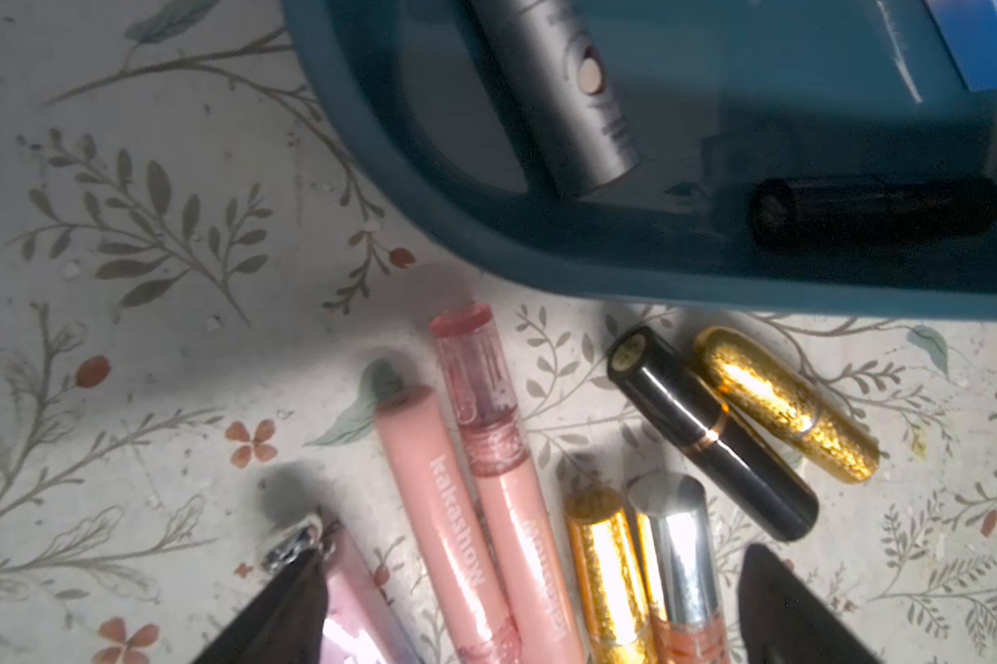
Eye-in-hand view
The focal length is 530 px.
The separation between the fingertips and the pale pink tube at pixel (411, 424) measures 4.8 centimetres.
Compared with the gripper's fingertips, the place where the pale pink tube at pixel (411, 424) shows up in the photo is higher.
